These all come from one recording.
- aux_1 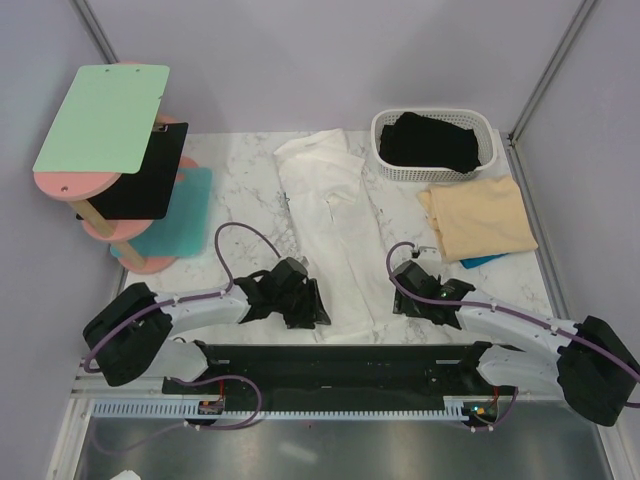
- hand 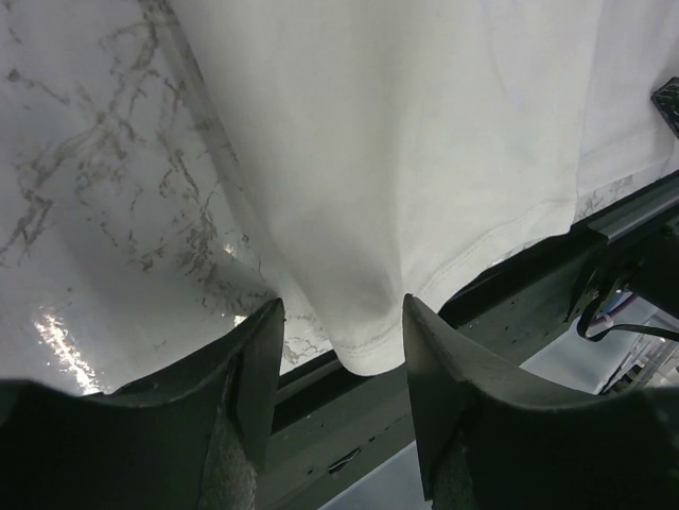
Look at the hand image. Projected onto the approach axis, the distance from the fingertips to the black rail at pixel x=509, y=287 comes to 3 inches.
